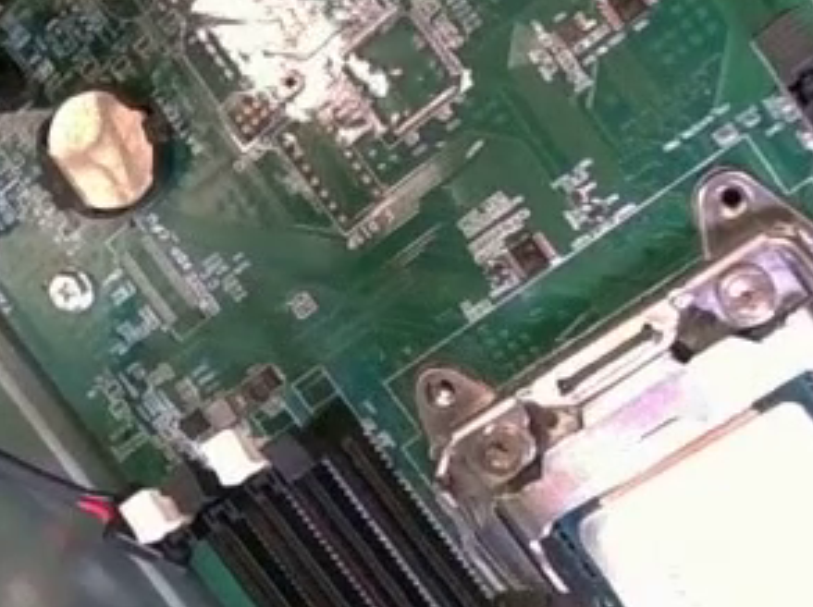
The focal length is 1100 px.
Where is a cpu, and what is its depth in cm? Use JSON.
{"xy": [742, 547], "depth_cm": 17.1}
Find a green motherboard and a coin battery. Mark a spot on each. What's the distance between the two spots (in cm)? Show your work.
Green motherboard: pixel (412, 70), depth: about 17.3 cm
Coin battery: pixel (98, 151), depth: about 18.4 cm
Offset across the image: about 5.5 cm
Depth offset = 18.4 - 17.3 = 1.1 cm
Distance = sqrt(offset across the image^2 + depth offset^2) = sqrt(5.5^2 + 1.1^2) = 5.6 cm
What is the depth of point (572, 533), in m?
0.182
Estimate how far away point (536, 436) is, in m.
0.179
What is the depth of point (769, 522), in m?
0.169
